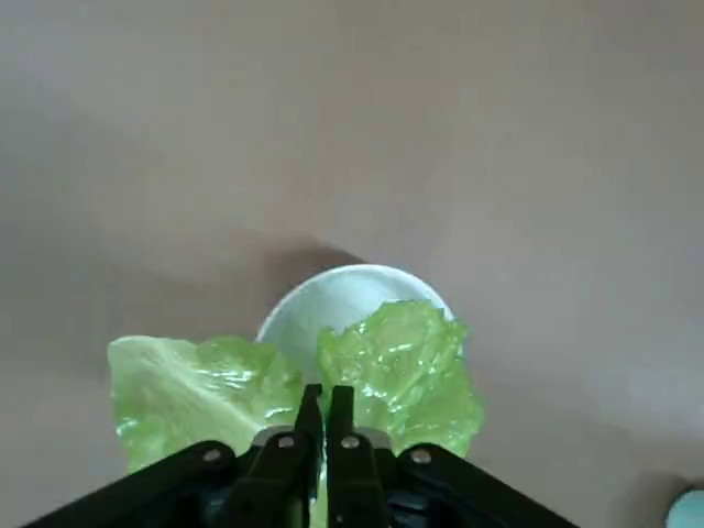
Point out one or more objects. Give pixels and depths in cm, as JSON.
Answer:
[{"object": "bowl", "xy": [353, 303], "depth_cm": 25.9}]

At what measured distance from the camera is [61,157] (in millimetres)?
222

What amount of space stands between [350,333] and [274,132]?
13.4 cm

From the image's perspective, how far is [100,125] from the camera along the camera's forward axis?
22.4cm

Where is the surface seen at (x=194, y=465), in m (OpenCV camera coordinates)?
(-0.037, 0.046, 0.099)

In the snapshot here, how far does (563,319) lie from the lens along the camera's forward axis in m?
0.31

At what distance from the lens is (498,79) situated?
268 mm

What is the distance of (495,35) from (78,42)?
9.28 inches

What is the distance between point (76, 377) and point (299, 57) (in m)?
0.22

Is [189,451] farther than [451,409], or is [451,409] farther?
[451,409]

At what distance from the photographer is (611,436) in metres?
0.33

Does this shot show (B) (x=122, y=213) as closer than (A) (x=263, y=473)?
No

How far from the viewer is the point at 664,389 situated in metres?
0.34

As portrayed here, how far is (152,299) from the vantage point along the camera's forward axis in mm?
242

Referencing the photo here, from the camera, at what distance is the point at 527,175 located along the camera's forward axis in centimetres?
28.2

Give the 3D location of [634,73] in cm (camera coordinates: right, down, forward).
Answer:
(19.2, -13.5, 28.9)

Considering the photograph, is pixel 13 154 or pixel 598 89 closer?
pixel 13 154

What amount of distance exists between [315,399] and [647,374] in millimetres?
312
